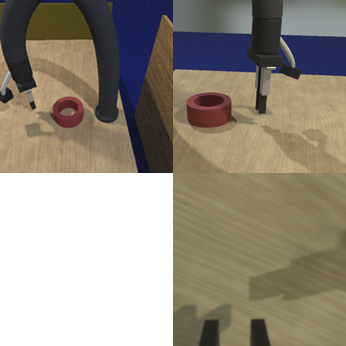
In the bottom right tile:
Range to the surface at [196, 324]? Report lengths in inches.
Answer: It's about 5 in away.
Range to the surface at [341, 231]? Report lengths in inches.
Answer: It's about 5 in away.
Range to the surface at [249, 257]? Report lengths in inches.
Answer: It's about 5 in away.
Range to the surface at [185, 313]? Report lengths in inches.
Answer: It's about 5 in away.
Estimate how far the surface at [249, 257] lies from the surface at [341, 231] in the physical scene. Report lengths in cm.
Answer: About 6 cm, straight-line.
